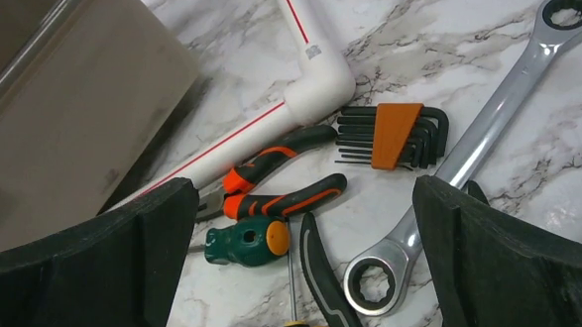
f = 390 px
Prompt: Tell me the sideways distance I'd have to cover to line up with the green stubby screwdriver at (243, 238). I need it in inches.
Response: Left by 1.7in.

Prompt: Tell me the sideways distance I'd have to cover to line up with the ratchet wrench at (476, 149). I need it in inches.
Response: Right by 3.9in.

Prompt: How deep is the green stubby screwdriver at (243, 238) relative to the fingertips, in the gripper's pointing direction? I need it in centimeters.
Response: 2.9cm.

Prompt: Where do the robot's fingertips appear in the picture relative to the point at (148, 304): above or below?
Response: Above.

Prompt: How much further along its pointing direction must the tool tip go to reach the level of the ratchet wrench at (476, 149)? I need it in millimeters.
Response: 61mm.

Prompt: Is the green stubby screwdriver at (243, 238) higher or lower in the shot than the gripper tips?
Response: Lower.

